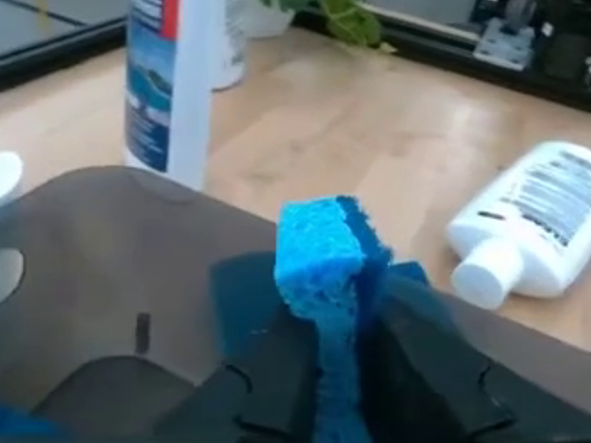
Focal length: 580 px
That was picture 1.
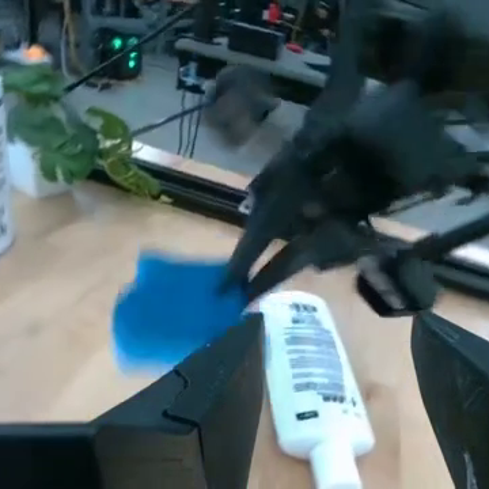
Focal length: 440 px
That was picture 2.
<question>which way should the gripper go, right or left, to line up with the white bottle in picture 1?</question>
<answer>Right.</answer>
